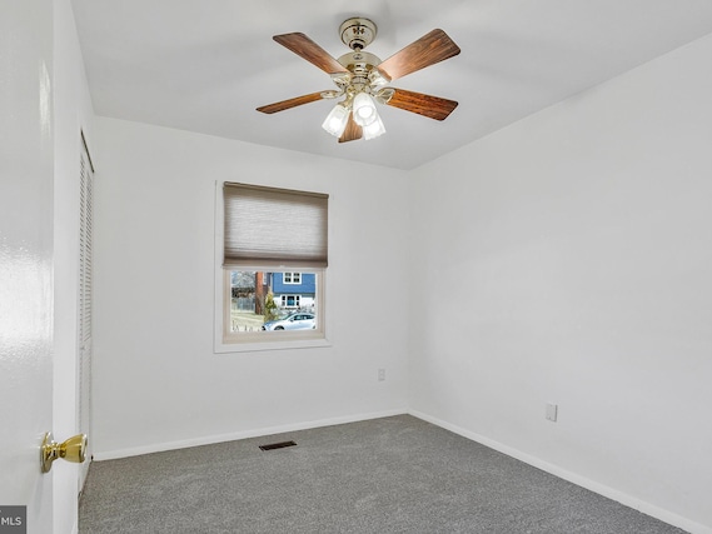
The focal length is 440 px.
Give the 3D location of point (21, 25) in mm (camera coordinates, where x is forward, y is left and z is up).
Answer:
(592, 467, 338)

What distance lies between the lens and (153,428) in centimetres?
336

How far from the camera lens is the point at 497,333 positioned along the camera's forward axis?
360 centimetres

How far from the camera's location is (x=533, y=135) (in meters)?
3.34

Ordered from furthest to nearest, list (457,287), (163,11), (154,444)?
(457,287), (154,444), (163,11)

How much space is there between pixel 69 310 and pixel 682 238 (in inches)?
124

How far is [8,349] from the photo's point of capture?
0.51 metres

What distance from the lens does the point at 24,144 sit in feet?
1.96

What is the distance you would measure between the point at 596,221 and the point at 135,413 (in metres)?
3.59

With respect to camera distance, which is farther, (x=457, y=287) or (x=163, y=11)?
(x=457, y=287)

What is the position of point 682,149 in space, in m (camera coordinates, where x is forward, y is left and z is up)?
(2.48, -1.80, 0.65)

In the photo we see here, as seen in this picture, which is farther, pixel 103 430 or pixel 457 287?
pixel 457 287

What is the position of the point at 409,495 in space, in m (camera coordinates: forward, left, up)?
(2.70, -0.33, -1.41)

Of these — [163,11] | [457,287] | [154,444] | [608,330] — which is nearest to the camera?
[163,11]

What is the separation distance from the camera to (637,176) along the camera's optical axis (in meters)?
2.68

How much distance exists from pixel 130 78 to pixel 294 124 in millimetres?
1206

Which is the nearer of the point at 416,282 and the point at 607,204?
the point at 607,204

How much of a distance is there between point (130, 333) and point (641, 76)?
3.88 meters

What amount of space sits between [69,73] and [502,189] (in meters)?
3.02

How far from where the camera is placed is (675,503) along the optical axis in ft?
8.05

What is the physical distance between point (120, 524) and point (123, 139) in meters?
2.66

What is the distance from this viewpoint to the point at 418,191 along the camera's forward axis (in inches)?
181

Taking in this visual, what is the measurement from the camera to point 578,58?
8.38 ft
